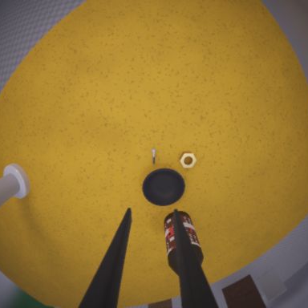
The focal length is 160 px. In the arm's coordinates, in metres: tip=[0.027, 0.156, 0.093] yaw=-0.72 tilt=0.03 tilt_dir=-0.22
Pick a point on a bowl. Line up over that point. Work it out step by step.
Bowl: at (164, 187)
Going straight down, the gripper lands at: (151, 159)
Offset right in the picture ≈ 0.025 m
Offset up in the picture ≈ -0.053 m
Picture right, in the arm's axes = (cos(yaw), sin(yaw)) = (cos(-0.72), sin(-0.72)) = (0.752, -0.659)
Picture up, in the arm's axes = (-sin(yaw), cos(yaw)) = (0.659, 0.752)
Move = offset right · picture right + offset up · picture up = 0.025 · (0.752, -0.659) + (-0.053) · (0.659, 0.752) = (-0.016, -0.056) m
Target = tip + move = (0.027, 0.156) + (-0.016, -0.056) = (0.011, 0.100) m
Distance to move = √((-0.016)² + (-0.056)²) = 0.058 m
Lined up before moving (within 0.02 m)? 0.058 ≥ 0.02, so no
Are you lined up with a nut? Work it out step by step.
Nut: at (190, 162)
Going straight down, the gripper lands at: (151, 159)
Offset right in the picture ≈ 0.070 m
Offset up in the picture ≈ -0.001 m
Picture right, in the arm's axes = (cos(yaw), sin(yaw)) = (cos(-0.72), sin(-0.72)) = (0.752, -0.659)
Picture up, in the arm's axes = (-sin(yaw), cos(yaw)) = (0.659, 0.752)
Move = offset right · picture right + offset up · picture up = 0.070 · (0.752, -0.659) + (-0.001) · (0.659, 0.752) = (0.052, -0.047) m
Target = tip + move = (0.027, 0.156) + (0.052, -0.047) = (0.079, 0.109) m
Distance to move = √(0.052² + (-0.047)²) = 0.070 m
Lined up (within 0.02 m)? 0.070 ≥ 0.02, so no
